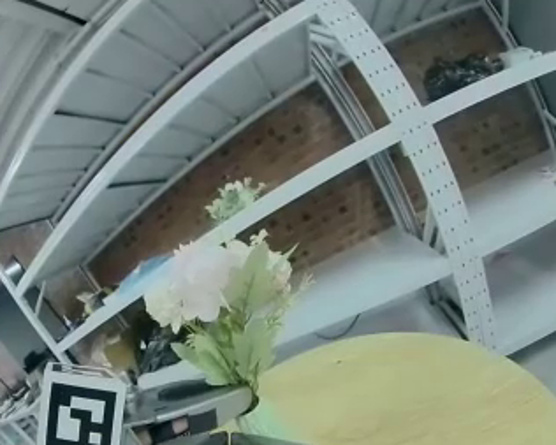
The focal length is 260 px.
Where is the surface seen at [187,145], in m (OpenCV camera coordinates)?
(-0.406, -0.375, 1.232)

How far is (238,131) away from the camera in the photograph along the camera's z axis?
1.391 meters

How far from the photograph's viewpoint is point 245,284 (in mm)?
212

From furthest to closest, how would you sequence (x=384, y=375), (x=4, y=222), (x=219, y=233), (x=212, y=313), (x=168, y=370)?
(x=4, y=222) > (x=168, y=370) > (x=219, y=233) > (x=384, y=375) > (x=212, y=313)

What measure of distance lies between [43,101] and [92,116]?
85.4 centimetres

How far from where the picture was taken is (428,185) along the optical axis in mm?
761

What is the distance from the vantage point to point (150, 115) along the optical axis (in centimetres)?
149.5

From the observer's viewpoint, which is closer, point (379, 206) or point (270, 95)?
point (270, 95)

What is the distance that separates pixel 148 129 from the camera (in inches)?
32.61

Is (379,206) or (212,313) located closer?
(212,313)

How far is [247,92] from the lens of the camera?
3.591 ft

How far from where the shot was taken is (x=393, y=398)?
0.942 ft

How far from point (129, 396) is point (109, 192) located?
1059mm

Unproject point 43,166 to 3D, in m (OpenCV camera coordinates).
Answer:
(-1.168, -0.379, 1.106)

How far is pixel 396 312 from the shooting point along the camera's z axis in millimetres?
1344

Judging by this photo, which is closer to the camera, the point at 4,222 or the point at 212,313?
the point at 212,313

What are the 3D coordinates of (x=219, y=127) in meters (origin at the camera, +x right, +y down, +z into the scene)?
(-0.267, -0.461, 1.287)

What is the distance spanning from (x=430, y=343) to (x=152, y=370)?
124.4 cm

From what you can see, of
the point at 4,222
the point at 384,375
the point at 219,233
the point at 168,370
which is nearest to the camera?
the point at 384,375

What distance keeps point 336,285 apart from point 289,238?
514 mm

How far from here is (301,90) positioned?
138.8cm

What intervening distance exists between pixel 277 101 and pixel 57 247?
49.27 inches

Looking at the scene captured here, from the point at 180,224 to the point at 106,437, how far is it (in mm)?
1530
